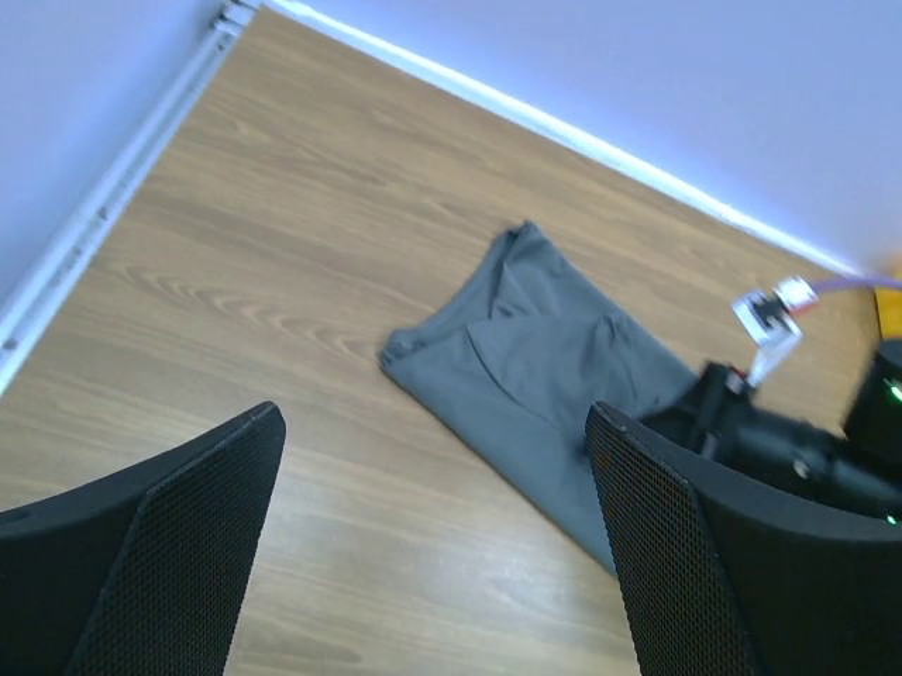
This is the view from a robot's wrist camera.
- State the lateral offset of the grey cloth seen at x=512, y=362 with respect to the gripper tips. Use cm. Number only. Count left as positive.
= -5.6
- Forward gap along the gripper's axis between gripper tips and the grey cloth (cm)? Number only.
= 21.4
